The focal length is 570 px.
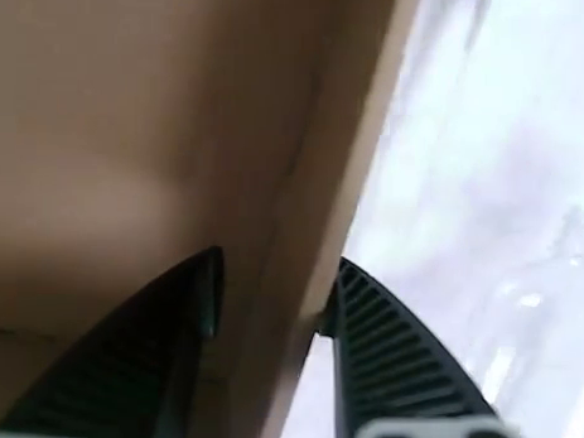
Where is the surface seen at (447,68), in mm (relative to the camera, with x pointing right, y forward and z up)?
(48, 174, 46)

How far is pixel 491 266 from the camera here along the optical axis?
196 millimetres

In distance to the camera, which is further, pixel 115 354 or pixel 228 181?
pixel 228 181

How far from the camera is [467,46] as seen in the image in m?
0.171

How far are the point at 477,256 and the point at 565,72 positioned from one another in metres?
0.065

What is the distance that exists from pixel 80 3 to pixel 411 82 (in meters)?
0.098

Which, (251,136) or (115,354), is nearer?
(115,354)

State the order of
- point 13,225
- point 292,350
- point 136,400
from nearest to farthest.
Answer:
point 136,400 → point 292,350 → point 13,225

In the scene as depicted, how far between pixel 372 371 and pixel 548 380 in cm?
14.0

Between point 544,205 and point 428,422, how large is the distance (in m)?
0.126

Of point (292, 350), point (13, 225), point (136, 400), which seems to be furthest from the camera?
point (13, 225)

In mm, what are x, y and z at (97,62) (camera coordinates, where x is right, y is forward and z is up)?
(-52, 151, 42)

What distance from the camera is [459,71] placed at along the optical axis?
174 mm

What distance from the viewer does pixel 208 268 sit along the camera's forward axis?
0.126 meters

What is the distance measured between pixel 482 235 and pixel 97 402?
142 millimetres

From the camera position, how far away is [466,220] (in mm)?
190

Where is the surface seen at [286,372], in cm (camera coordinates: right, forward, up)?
(-0.1, 12.1, -3.2)

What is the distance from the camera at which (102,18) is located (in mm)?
147

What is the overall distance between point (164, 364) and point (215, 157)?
7.4 centimetres

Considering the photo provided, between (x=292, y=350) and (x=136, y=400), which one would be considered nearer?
(x=136, y=400)

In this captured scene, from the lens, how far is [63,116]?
0.154 meters

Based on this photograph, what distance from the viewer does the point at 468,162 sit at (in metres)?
0.184

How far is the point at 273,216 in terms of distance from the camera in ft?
0.536
